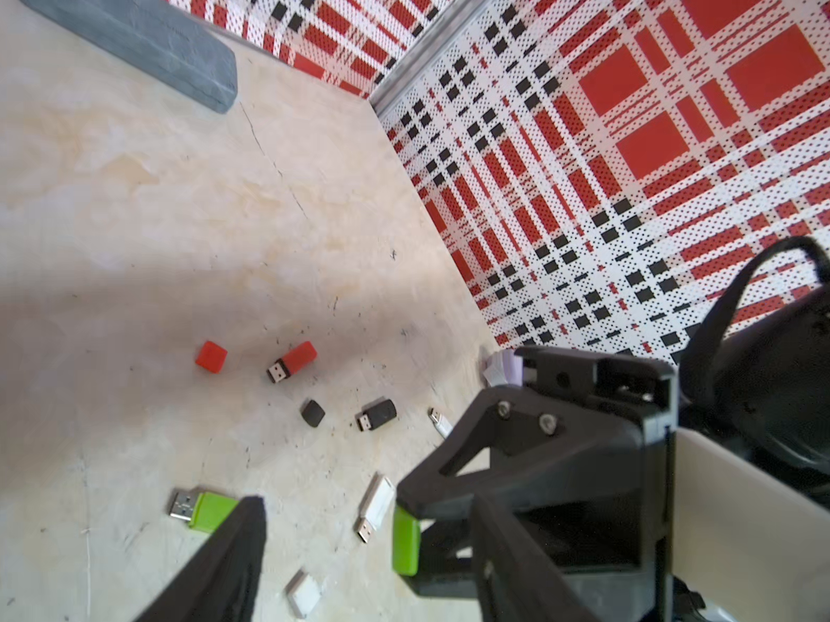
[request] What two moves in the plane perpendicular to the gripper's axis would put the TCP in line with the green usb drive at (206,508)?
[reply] Left 0.10 metres and down 0.10 metres.
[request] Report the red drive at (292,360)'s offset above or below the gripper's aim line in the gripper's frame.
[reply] Down 0.08 metres.
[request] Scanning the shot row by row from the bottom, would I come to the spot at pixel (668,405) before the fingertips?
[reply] No.
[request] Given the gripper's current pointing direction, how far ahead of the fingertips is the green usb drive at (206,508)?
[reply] About 0.08 metres.
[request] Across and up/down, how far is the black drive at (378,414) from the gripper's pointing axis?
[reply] Right 0.01 metres and down 0.15 metres.
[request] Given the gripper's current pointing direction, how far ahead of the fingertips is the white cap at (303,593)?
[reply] About 0.07 metres.
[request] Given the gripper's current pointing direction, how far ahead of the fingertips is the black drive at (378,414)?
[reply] About 0.21 metres.
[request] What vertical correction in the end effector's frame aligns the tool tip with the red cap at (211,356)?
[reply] Down 0.05 metres.
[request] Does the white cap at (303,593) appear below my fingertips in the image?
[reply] Yes.
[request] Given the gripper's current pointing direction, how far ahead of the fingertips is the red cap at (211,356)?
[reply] About 0.15 metres.
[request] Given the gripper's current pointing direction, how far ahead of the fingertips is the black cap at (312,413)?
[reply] About 0.16 metres.
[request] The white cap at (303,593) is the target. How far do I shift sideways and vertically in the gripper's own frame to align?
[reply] Left 0.04 metres and down 0.17 metres.
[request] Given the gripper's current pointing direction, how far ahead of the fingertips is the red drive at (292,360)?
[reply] About 0.19 metres.
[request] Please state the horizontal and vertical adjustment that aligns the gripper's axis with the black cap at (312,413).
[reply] Left 0.04 metres and down 0.12 metres.
